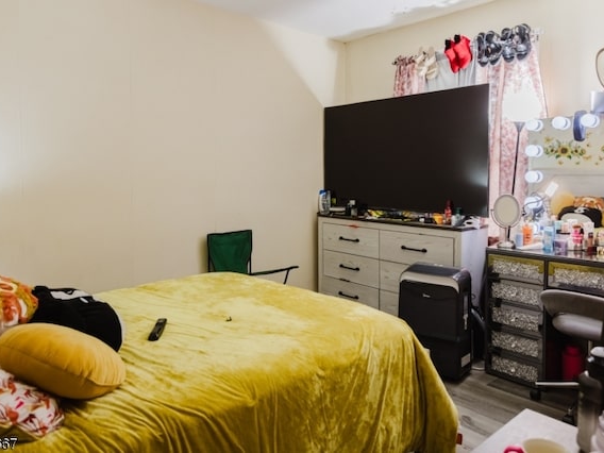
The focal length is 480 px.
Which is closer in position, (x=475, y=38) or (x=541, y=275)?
(x=541, y=275)

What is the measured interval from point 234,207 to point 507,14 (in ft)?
8.23

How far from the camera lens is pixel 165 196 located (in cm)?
347

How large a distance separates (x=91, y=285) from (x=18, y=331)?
73.1 inches

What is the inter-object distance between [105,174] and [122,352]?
1.74m

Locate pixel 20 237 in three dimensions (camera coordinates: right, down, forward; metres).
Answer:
(-1.67, 0.07, 2.84)

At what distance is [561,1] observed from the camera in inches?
127

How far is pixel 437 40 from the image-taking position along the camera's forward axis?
394cm

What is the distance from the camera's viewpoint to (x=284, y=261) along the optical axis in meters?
4.28

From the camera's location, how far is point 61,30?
292 cm

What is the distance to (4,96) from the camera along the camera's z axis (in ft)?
8.95

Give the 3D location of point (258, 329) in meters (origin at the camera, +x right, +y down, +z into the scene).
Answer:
(-0.18, 0.43, 2.02)

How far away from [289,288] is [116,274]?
1332 mm

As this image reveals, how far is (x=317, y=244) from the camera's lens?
4.54 meters

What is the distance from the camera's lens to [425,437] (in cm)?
208

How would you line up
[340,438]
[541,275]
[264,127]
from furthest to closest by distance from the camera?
[264,127] → [541,275] → [340,438]

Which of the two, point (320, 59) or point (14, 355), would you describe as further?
point (320, 59)

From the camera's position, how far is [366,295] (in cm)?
403

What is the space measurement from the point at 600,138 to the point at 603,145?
0.04 meters

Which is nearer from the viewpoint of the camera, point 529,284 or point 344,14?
point 529,284

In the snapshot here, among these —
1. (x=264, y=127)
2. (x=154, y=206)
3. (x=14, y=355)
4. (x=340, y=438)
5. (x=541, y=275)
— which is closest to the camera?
(x=14, y=355)

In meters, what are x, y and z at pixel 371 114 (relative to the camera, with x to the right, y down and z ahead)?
(0.61, -0.98, 4.18)

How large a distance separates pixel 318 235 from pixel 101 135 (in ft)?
6.92
